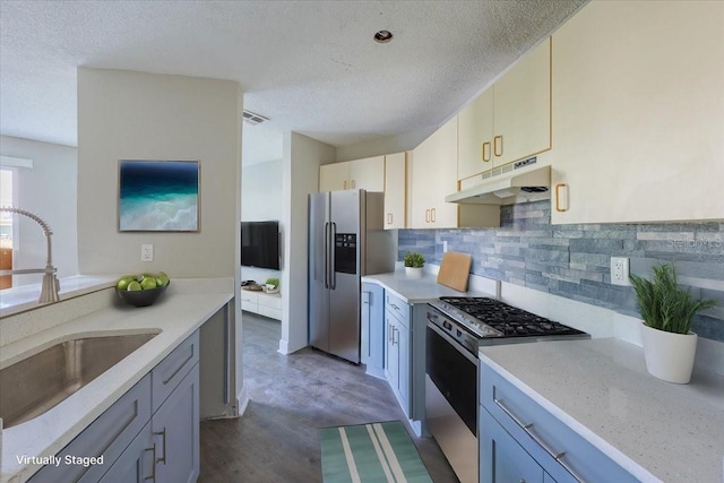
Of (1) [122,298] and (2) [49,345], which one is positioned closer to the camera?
(2) [49,345]

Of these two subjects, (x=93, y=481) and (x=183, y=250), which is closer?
(x=93, y=481)

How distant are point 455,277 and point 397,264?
3.28ft

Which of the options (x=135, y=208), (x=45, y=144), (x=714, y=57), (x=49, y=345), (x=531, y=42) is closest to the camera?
(x=714, y=57)

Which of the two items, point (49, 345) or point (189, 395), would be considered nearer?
point (49, 345)

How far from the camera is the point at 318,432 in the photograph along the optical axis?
202 cm

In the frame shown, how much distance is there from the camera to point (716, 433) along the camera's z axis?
0.70 metres

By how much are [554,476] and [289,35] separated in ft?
7.12

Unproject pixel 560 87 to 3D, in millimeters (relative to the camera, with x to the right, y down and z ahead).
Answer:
(772, -598, 1172)

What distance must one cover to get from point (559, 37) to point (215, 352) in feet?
8.63

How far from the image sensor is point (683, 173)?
75 cm

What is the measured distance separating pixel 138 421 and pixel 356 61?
81.7 inches

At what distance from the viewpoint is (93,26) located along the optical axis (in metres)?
1.57

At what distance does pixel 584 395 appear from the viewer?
2.81 ft

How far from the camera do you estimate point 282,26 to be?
1583 mm

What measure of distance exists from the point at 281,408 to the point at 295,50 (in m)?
2.47

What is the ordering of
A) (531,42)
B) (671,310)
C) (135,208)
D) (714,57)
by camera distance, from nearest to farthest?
(714,57) < (671,310) < (531,42) < (135,208)

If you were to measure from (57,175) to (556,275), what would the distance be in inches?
216

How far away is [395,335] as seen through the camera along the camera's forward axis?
2350 millimetres

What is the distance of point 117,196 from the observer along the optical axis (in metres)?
2.03

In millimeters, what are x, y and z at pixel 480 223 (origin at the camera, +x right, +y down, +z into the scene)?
(826, -127, 2107)

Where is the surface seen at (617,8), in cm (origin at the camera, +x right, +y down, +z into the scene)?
(80, -73, 94)

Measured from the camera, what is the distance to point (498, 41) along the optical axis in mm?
1690
